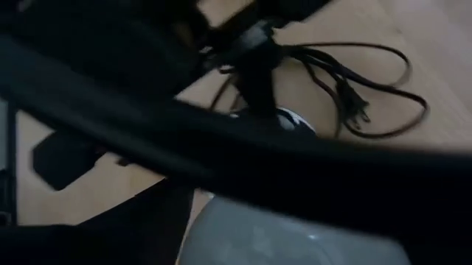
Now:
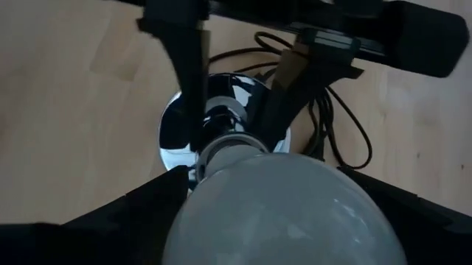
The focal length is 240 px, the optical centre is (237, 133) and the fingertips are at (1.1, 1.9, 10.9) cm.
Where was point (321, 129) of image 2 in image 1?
[338, 80]
